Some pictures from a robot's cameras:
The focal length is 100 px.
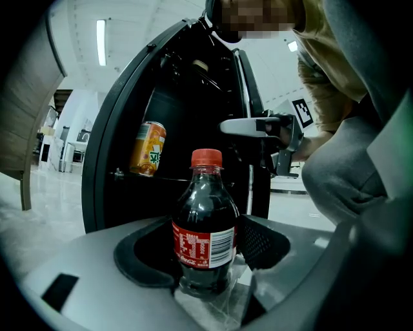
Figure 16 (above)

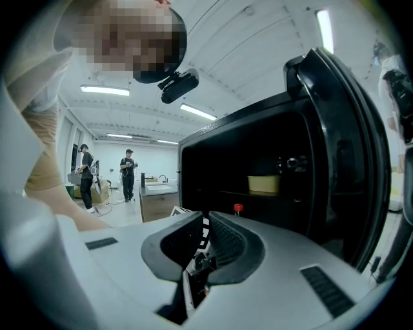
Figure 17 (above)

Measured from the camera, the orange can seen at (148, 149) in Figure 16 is 0.173 metres away.
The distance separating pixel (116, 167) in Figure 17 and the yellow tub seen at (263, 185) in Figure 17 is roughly 5.867 metres.
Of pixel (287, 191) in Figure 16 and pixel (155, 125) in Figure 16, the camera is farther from pixel (287, 191) in Figure 16.
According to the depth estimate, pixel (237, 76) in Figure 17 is 1.557 metres from the camera.
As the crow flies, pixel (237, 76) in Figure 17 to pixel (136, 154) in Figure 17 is 5.163 metres.
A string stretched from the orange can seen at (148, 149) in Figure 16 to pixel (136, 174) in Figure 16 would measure 0.053 metres.
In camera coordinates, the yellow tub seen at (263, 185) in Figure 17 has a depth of 0.248 metres.
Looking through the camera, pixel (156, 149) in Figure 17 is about 4.746 metres away.
